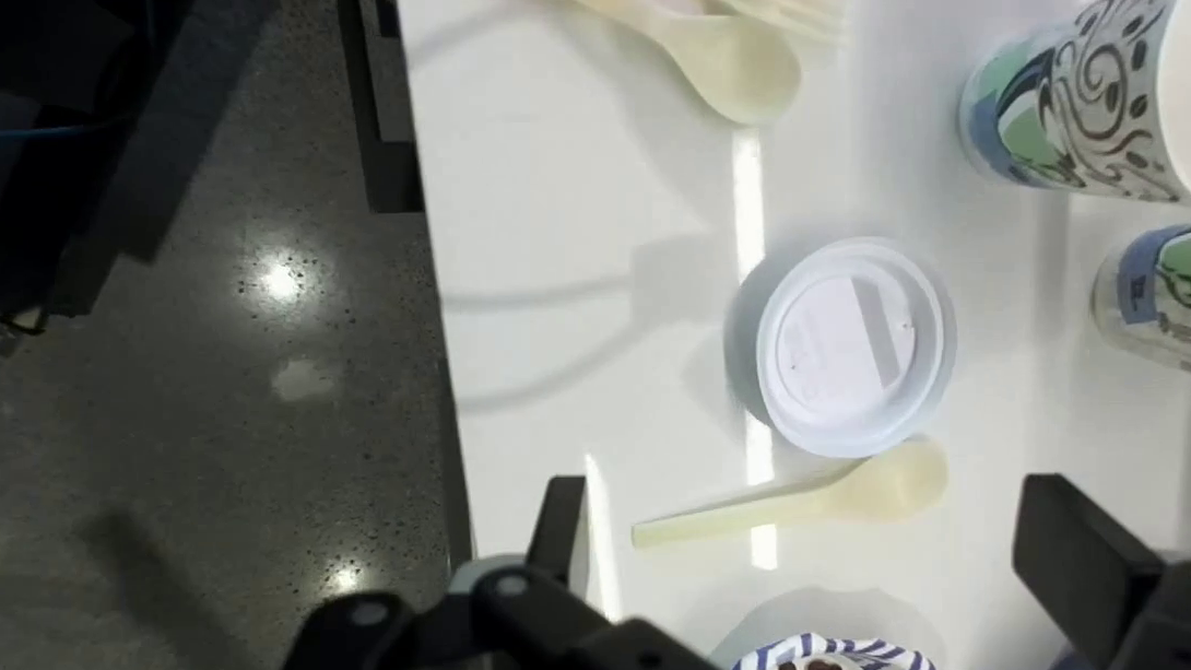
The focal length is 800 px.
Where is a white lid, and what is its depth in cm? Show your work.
Pixel: (851, 348)
Edges: (855, 237), (855, 458)
Span in pixels = 458 - 237 = 221 px
Real span ≈ 9.6 cm
Depth = focal length · real span / span in pixels = 800 · 9.6 / 221 = 34.8 cm
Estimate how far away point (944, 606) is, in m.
0.398
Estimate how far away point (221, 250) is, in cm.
112.3
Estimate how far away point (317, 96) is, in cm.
111.4
